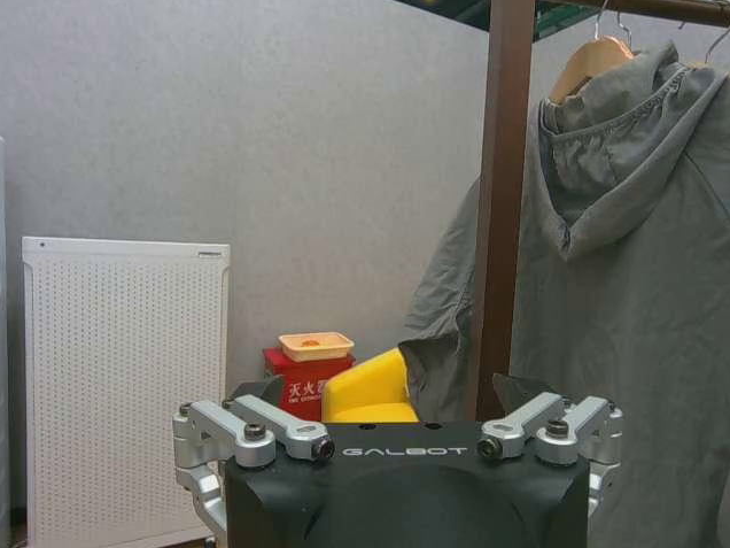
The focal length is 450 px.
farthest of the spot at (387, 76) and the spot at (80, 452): The spot at (387, 76)
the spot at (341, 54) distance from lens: 2.0 m
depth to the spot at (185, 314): 1.5 m
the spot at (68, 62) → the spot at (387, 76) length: 1.2 m
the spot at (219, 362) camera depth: 1.5 m
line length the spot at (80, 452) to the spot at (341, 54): 1.8 m
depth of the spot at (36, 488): 1.3 m
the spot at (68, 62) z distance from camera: 1.5 m
